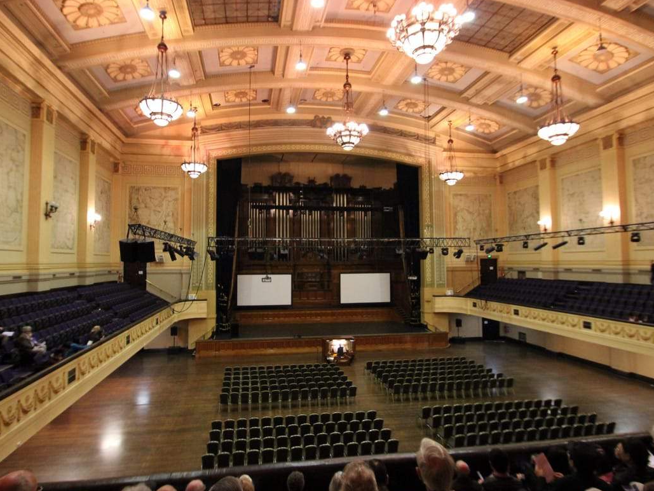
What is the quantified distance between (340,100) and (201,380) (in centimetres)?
1102

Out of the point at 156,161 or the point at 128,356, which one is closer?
the point at 128,356

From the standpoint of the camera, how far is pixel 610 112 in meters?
12.4

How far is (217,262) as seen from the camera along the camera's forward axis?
53.9 ft

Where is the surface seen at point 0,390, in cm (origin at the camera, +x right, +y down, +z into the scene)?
(-406, 180, 461)

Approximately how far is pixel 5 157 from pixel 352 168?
15.7m

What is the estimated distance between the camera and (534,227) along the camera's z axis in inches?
643

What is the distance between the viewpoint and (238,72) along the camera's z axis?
11.6 meters

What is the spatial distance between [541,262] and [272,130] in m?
12.6

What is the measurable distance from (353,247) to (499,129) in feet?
27.0

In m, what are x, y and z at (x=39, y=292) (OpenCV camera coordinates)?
(-6.94, 1.14, 8.95)

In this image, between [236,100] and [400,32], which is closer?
[400,32]

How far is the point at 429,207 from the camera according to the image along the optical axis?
1794cm

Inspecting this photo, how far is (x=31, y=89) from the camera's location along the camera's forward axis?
8.62 meters

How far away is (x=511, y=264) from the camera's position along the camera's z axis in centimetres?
1757

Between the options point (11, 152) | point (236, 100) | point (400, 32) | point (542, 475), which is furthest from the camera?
point (236, 100)

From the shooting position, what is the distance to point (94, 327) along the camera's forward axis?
25.5 feet

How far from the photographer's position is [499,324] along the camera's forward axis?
1856 cm

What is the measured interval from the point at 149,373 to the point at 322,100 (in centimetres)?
1158

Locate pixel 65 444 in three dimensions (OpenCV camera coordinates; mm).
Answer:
(-5266, 3993, 7536)

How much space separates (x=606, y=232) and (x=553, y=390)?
504 centimetres

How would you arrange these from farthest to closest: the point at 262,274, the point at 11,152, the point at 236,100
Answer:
the point at 262,274 → the point at 236,100 → the point at 11,152

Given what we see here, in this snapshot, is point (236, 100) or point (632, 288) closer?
point (632, 288)
